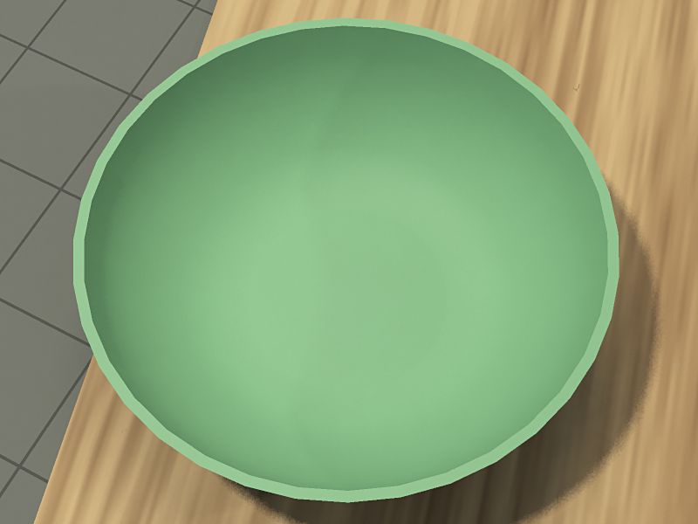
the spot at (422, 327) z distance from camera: 38.7 cm
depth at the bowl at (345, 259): 39.7 cm
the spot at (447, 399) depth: 37.3 cm
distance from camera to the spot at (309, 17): 44.5 cm
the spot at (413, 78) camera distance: 39.9 cm
